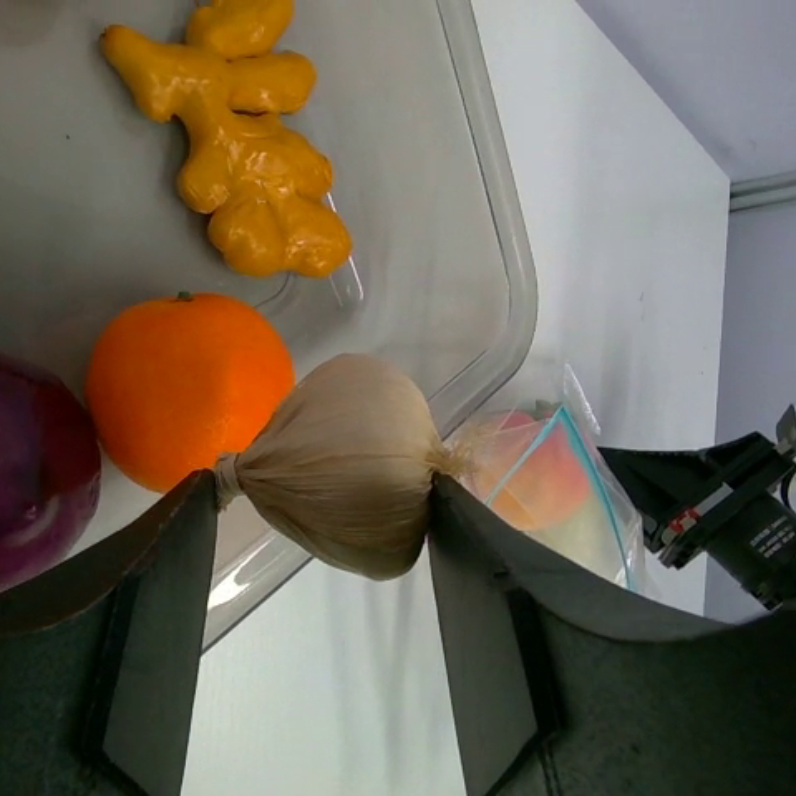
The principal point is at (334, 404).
Express the beige garlic bulb's location in a fingertip-centered frame whose axes match the camera (x forward, y left, z up). Units: mm.
-19, -3, 9
